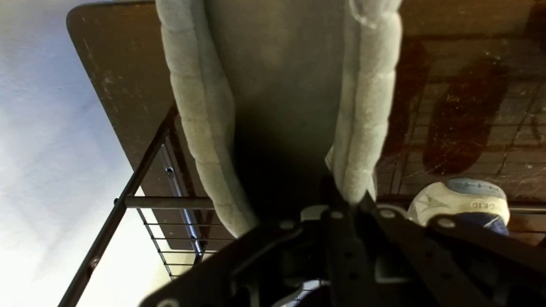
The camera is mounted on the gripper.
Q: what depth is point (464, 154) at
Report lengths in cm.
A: 51.4 centimeters.
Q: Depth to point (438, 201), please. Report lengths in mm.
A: 332 millimeters.
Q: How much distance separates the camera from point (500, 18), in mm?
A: 387 millimeters.
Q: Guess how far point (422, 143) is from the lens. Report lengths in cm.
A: 50.7 centimeters.
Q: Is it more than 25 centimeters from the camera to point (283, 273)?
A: No.
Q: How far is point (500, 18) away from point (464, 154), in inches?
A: 7.8 inches.
